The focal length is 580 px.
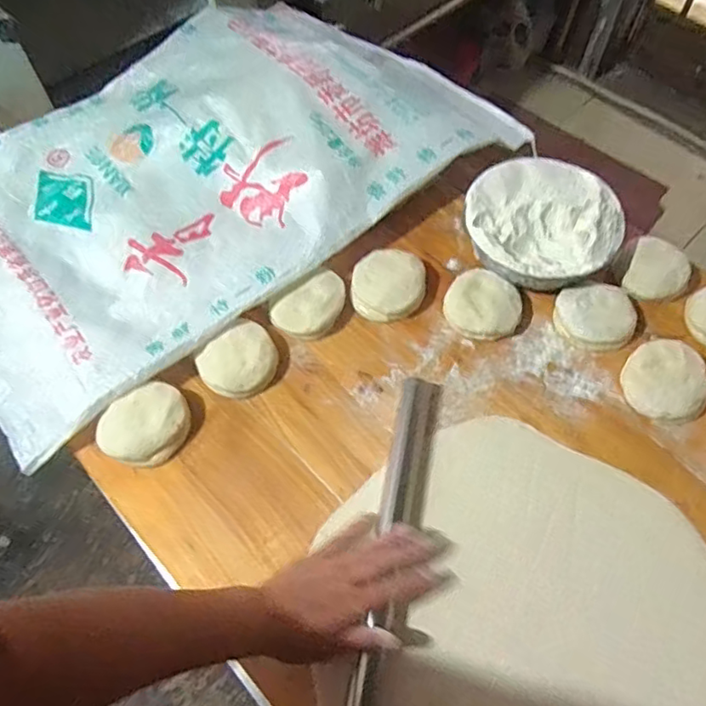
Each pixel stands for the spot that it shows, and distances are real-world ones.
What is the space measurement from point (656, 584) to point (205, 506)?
1.580ft

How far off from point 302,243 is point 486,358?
0.915 feet

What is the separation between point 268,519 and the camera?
642mm

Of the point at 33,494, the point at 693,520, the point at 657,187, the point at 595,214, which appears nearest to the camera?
the point at 693,520

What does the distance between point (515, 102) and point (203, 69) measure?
6.038ft

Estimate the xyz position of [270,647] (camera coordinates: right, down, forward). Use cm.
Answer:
(-7.3, 26.0, 50.8)

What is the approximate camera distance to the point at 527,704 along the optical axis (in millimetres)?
543

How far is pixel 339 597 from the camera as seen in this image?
0.54m

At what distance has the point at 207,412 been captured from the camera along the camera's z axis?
0.70 meters

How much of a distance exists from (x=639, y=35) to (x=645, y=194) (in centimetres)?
83.1

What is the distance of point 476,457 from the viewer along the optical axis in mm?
667

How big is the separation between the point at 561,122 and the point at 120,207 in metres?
1.85

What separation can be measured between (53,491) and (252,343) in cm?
110.6

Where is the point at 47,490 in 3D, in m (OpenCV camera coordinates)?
(-0.791, 0.357, 1.524)

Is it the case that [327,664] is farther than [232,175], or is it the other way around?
[232,175]

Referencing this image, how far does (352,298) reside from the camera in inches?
30.03

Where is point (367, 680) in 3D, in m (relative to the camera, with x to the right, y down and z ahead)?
(0.014, 0.307, 0.535)

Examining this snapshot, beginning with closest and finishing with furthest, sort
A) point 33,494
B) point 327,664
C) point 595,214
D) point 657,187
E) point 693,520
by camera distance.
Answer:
point 327,664
point 693,520
point 595,214
point 33,494
point 657,187

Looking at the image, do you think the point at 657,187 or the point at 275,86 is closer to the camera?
the point at 275,86

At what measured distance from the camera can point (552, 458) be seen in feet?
2.18

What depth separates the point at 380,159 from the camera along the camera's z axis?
0.81 meters

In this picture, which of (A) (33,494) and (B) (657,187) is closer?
(A) (33,494)

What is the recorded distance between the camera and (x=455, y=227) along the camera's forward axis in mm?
841
